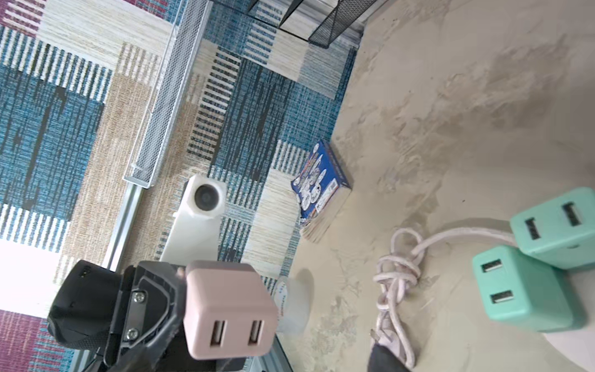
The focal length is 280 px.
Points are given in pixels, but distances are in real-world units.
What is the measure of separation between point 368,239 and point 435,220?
0.111 metres

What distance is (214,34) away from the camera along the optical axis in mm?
650

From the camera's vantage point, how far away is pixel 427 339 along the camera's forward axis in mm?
299

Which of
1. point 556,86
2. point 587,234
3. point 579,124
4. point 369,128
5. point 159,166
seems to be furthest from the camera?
point 159,166

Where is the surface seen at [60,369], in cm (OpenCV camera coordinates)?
(-53.8, 39.1, 55.3)

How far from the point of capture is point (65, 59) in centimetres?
54.3

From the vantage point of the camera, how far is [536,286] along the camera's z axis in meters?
0.176

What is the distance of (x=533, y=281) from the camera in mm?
178

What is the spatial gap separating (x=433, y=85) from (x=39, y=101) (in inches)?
28.70

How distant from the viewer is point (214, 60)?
65.2 cm

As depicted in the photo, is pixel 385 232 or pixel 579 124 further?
pixel 385 232

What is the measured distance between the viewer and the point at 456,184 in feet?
1.082

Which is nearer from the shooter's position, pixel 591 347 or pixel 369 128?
pixel 591 347

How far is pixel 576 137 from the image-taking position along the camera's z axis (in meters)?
0.248

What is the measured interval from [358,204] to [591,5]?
0.304 metres

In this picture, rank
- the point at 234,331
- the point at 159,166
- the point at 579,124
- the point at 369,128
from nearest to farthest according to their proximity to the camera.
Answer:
the point at 234,331, the point at 579,124, the point at 369,128, the point at 159,166

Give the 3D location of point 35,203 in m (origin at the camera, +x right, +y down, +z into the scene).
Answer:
(-0.561, 0.035, 0.529)

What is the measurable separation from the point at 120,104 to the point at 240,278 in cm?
61.2

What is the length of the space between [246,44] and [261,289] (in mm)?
659

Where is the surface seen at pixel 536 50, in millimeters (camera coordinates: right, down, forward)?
(218, -117, 301)

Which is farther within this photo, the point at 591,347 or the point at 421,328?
the point at 421,328

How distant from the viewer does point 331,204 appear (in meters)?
0.527

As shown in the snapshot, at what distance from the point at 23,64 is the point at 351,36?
0.741 m
